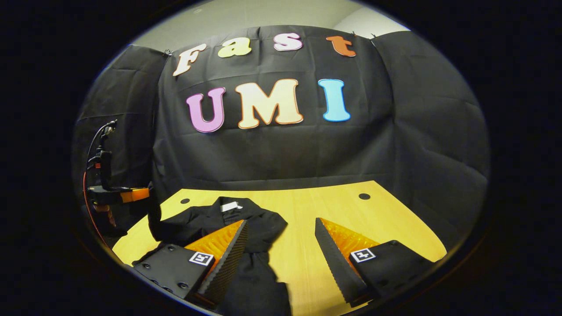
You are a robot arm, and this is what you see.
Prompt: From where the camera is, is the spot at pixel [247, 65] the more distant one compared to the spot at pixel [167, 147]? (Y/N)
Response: N

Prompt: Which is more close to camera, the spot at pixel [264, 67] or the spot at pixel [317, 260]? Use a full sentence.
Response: Between the spot at pixel [264, 67] and the spot at pixel [317, 260], the one that comes first in depth is the spot at pixel [317, 260].

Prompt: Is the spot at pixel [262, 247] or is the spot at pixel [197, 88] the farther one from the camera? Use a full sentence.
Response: Of the spot at pixel [262, 247] and the spot at pixel [197, 88], the one sitting further away is the spot at pixel [197, 88].

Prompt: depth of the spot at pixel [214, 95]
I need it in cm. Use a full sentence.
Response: The spot at pixel [214, 95] has a depth from the camera of 69.4 centimeters.

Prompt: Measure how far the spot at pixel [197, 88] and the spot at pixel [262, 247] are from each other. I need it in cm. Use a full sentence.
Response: Between the spot at pixel [197, 88] and the spot at pixel [262, 247], the distance is 101.3 centimeters.

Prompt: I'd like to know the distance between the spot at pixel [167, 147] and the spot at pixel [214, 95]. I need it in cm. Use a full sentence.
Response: The spot at pixel [214, 95] lies at a distance from the spot at pixel [167, 147] of about 52.5 centimeters.

